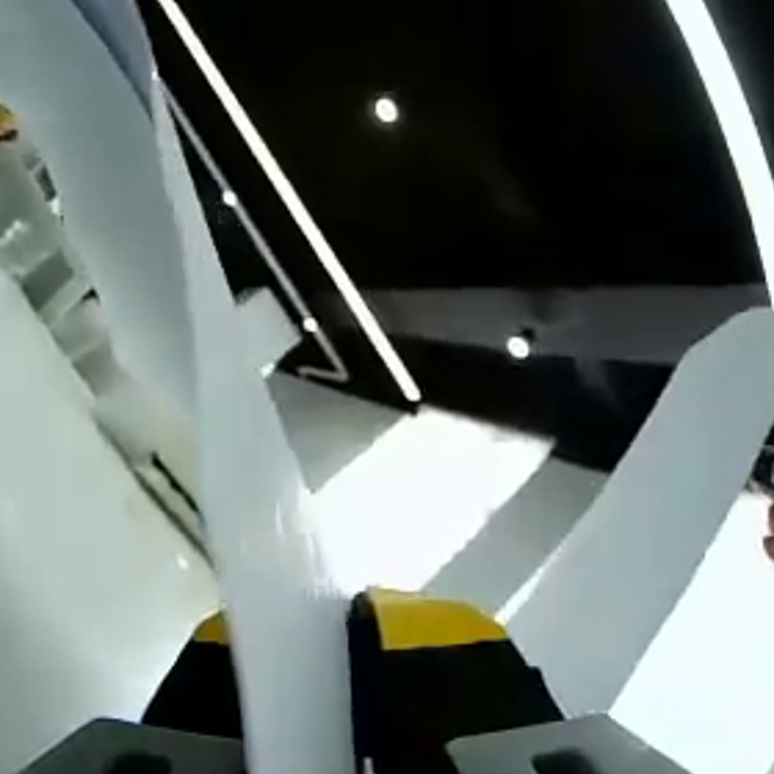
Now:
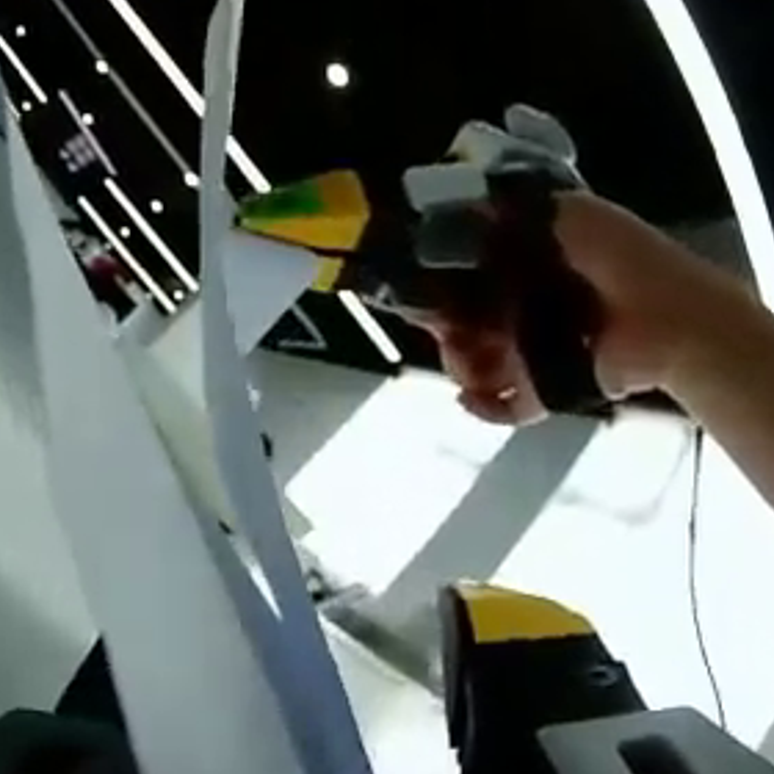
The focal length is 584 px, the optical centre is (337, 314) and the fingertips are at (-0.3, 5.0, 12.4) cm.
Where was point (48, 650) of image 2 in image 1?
[60, 668]
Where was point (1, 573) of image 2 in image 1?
[26, 587]
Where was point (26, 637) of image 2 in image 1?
[40, 653]
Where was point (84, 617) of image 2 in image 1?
[100, 637]
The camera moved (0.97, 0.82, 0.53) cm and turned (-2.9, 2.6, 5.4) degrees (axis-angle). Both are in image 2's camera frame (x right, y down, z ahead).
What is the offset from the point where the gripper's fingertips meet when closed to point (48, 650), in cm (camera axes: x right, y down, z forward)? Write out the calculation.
In image 1: (60, 668)
Lens distortion: too large to triangulate
Depth by eye ≈ 16.3 cm
Right of the camera ≈ -10.3 cm
Down from the camera ≈ 11.9 cm
From the fingertips = (right, down, depth) − fingertips = (-10.3, 11.9, 16.3) − (-0.3, 5.0, 12.4) = (-10.0, 6.9, 3.9) cm
If I closed now, would that point be between the fingertips? no
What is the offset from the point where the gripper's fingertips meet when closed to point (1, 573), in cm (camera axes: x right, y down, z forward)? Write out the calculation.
In image 1: (26, 587)
Lens distortion: too large to triangulate
Depth by eye ≈ 18.4 cm
Right of the camera ≈ -13.1 cm
Down from the camera ≈ 10.1 cm
From the fingertips = (right, down, depth) − fingertips = (-13.1, 10.1, 18.4) − (-0.3, 5.0, 12.4) = (-12.8, 5.1, 6.0) cm
If I closed now, would that point be between the fingertips? no
